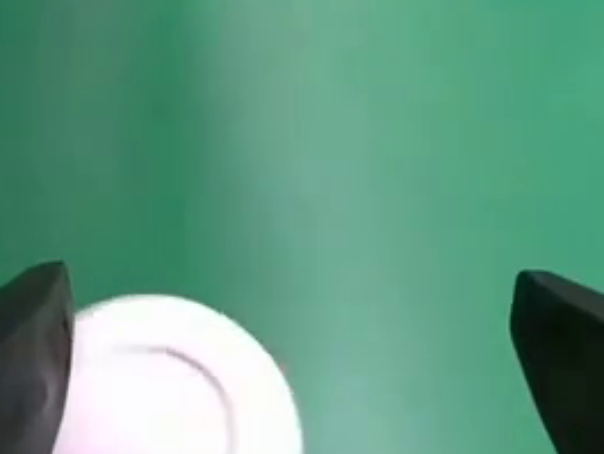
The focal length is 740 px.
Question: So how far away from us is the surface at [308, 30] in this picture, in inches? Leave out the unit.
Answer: 11.3

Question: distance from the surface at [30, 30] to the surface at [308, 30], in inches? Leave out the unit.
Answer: 4.2

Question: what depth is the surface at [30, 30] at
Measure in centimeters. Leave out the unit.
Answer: 27.0

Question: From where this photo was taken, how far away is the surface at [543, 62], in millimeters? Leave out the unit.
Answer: 297

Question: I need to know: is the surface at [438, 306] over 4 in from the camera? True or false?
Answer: true

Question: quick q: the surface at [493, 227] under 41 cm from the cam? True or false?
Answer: true

